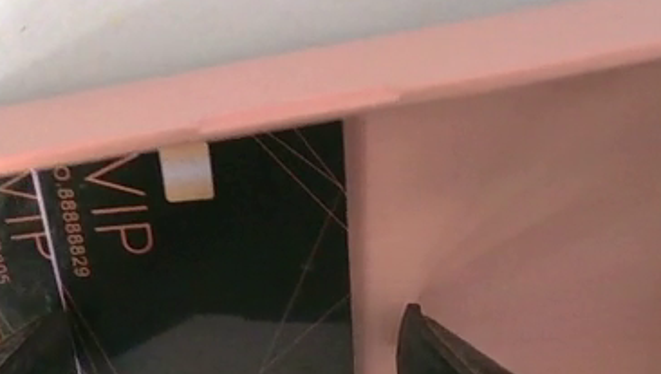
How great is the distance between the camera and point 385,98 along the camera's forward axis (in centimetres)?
9.7

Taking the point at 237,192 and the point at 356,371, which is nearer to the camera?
the point at 237,192

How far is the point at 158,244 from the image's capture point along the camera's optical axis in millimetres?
139

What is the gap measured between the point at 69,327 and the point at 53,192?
0.026m

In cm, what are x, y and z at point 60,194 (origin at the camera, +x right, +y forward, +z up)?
(-4.8, 13.3, -0.1)

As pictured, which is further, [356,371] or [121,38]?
[356,371]

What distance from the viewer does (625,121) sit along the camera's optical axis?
14.8 cm

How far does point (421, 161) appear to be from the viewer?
14.8cm

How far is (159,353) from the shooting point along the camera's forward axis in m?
0.147

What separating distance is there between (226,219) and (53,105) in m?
0.036

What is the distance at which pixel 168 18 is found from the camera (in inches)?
5.28

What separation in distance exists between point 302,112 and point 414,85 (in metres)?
0.014

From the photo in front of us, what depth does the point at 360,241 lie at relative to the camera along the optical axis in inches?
5.93

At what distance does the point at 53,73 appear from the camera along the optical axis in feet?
0.443

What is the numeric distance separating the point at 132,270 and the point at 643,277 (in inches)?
3.89

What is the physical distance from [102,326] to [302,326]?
0.126 ft

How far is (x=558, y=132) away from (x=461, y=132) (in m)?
0.018

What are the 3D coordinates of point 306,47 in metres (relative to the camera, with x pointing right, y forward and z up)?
(-0.005, 0.138, 0.024)

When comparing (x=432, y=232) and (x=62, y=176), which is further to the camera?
(x=432, y=232)

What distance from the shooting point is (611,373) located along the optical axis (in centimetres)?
16.3

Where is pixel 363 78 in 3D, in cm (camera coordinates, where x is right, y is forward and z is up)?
(0.4, 10.6, 1.4)
